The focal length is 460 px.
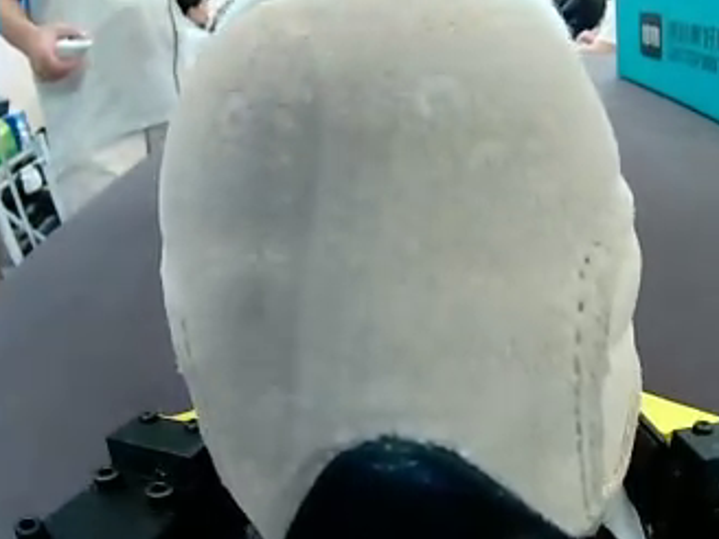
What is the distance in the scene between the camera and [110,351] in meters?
0.204

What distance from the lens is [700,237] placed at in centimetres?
18.4

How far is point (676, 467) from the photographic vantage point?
64 mm

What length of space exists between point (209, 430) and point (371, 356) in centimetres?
3.1

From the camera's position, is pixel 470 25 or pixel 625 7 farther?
pixel 625 7

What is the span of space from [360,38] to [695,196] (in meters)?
0.262

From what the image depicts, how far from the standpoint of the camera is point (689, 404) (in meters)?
0.114

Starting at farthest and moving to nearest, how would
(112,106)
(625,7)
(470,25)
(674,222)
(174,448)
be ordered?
(112,106), (625,7), (674,222), (174,448), (470,25)

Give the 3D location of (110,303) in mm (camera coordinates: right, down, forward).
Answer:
(-148, 22, 244)

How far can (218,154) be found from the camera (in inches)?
2.24

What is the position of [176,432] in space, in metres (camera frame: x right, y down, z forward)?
(-0.037, 0.032, 0.082)

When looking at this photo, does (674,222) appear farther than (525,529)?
Yes

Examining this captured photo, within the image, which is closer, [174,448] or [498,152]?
[498,152]

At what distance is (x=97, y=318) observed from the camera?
23.3 centimetres

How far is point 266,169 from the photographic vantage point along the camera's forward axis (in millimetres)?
55

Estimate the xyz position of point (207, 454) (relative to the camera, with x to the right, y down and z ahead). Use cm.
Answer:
(-3.0, 3.5, 7.9)

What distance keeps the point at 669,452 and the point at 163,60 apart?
1.008 m

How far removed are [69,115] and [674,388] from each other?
36.75 inches

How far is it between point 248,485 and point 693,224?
0.238 m

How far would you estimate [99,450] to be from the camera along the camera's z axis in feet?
0.493

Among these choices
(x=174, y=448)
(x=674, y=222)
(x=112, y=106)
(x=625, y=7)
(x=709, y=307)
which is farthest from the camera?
(x=112, y=106)

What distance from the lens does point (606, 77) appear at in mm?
517
